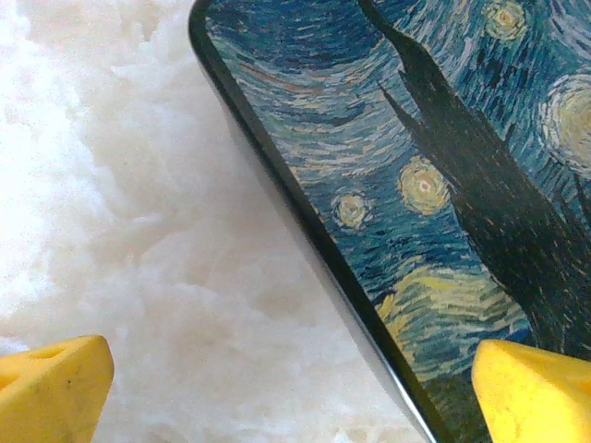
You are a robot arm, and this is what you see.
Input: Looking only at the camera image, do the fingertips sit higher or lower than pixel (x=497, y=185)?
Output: The fingertips are lower in the camera image.
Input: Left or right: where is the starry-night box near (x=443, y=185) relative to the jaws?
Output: My answer: right.
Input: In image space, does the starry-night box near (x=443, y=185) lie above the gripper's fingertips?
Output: Yep.
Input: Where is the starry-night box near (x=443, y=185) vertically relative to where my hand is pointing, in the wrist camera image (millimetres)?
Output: Should be 38 mm up.
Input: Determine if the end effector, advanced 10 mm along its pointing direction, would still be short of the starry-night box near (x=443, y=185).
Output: Yep
